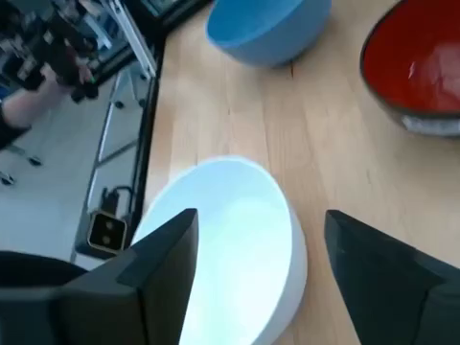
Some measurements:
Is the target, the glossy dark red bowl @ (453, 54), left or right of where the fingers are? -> right
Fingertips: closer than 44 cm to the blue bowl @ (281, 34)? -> yes
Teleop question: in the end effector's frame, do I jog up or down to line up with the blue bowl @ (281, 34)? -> up
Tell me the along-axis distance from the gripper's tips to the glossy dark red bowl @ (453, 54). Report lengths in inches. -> 5.2 in
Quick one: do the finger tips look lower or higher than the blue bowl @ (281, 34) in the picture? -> lower
